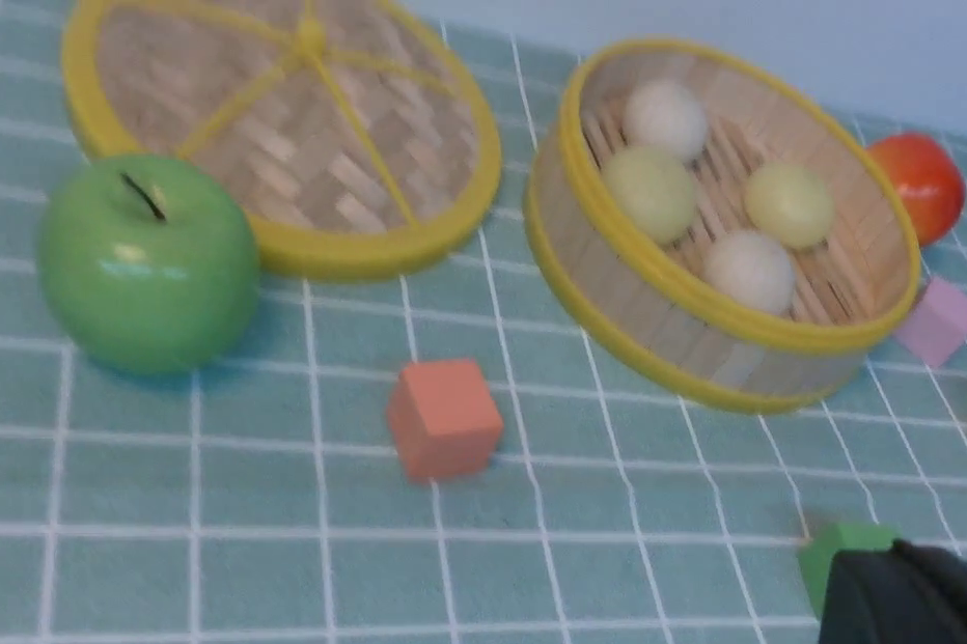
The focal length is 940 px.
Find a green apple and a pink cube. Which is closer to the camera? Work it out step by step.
Green apple: at (149, 271), depth ≈ 34.2 cm
Pink cube: at (938, 325), depth ≈ 61.6 cm
Compare the depths: 34.2 < 61.6
Closer: green apple
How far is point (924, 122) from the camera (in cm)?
79.9
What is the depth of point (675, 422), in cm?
50.2
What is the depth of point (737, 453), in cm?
51.0
